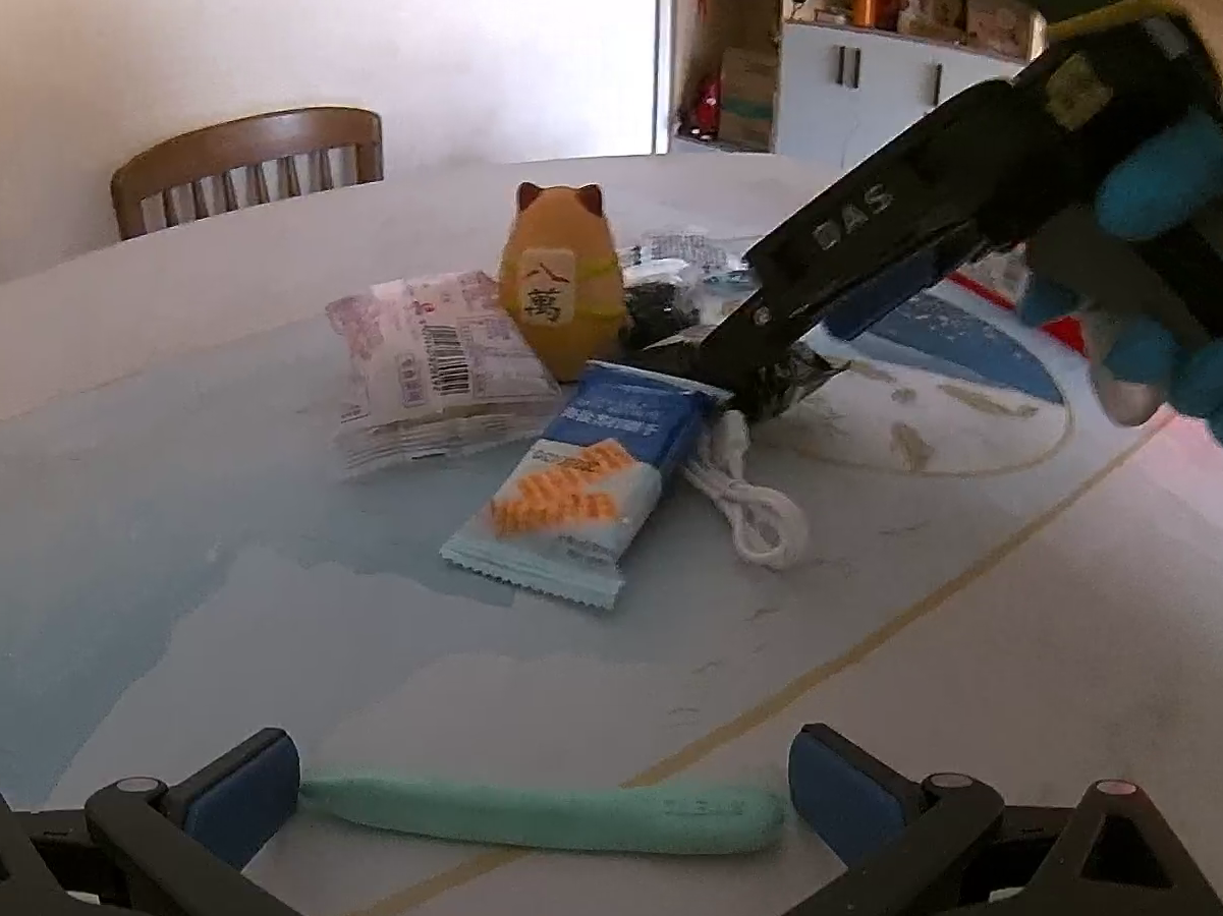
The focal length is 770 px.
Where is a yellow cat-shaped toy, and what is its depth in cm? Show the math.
Position in the image: (561, 268)
Edge pixels: (500, 286), (620, 273)
Span in pixels = sqrt((620 - 500)**2 + (286 - 273)**2) = 121 px
Actual span ~ 4.4 cm
Distance from the camera = focal length * actual span / span in pixels = 770 * 4.4 / 121 = 28.0 cm
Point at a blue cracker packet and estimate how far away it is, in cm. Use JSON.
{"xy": [555, 530], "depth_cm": 19.9}
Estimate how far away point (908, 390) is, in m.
0.297
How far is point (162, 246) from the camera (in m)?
0.489
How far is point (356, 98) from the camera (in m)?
1.071
